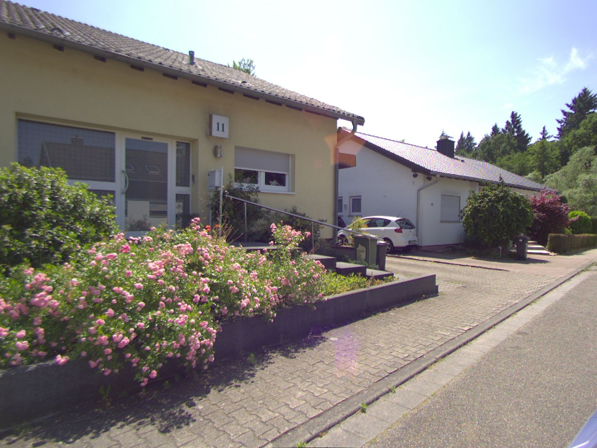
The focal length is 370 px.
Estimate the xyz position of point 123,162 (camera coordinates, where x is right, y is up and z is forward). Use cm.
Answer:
(-337, 115, 732)

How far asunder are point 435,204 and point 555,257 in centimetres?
535

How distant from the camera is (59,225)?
396 centimetres

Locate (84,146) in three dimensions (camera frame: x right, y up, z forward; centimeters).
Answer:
(-390, 137, 697)

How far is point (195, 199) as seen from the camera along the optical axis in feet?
25.9

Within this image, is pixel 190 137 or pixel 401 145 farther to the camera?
pixel 401 145

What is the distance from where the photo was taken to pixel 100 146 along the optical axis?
7.13 metres

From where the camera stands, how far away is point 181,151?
811cm

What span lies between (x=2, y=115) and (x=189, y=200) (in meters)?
3.29

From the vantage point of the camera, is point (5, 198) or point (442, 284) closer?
point (5, 198)

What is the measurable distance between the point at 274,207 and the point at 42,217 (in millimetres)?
5563

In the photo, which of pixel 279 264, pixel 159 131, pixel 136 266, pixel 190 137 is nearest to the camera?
pixel 136 266

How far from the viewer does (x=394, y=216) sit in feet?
53.0

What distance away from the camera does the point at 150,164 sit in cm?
770

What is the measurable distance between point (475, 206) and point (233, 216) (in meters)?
11.2

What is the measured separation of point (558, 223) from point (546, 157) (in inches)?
2645

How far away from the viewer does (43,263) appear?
3641 millimetres

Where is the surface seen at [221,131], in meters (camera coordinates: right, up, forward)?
(-1.61, 1.88, 7.87)

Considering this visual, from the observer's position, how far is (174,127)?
7.56 m

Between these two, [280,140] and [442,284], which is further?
[280,140]

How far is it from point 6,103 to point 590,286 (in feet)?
39.8

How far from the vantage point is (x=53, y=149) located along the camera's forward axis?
22.0 feet

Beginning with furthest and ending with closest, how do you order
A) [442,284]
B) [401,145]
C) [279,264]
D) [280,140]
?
[401,145] > [280,140] > [442,284] > [279,264]
